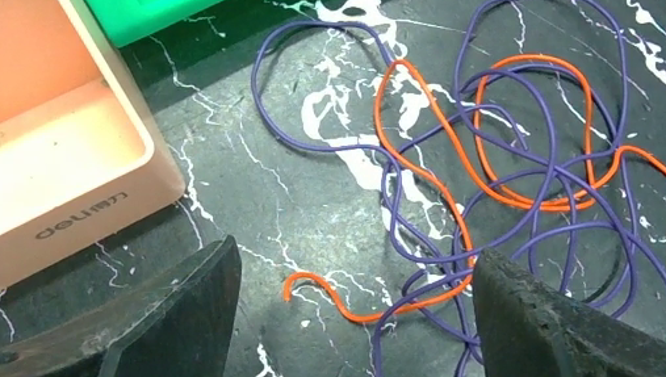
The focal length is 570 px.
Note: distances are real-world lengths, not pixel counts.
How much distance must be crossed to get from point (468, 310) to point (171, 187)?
116 mm

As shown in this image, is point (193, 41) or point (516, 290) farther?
point (193, 41)

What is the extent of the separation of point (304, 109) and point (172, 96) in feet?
0.174

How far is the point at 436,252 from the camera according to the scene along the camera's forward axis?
21.0 centimetres

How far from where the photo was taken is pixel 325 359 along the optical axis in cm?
20.1

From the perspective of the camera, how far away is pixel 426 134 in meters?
0.225

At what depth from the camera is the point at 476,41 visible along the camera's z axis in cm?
23.8

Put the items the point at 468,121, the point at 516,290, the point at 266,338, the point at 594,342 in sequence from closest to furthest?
1. the point at 594,342
2. the point at 516,290
3. the point at 266,338
4. the point at 468,121

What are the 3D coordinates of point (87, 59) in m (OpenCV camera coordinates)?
(-0.092, -0.048, 0.217)

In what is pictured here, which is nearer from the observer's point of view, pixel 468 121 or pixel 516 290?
pixel 516 290

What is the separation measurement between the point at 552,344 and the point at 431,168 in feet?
0.455

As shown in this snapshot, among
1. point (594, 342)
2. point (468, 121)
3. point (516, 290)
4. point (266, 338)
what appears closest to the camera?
point (594, 342)

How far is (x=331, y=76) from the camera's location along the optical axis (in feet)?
0.765

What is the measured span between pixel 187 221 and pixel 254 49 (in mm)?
76

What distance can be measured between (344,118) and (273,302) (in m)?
0.077

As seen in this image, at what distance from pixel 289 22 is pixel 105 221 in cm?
10.6

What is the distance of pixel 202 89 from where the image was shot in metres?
0.232

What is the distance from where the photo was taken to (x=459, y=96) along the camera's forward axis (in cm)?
23.0

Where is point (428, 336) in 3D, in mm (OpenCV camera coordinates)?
(35, 53, 203)

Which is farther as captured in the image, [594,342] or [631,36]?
[631,36]

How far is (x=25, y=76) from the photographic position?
208 millimetres

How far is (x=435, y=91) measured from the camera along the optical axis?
0.231m

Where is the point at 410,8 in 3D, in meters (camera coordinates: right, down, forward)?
(0.033, -0.077, 0.242)
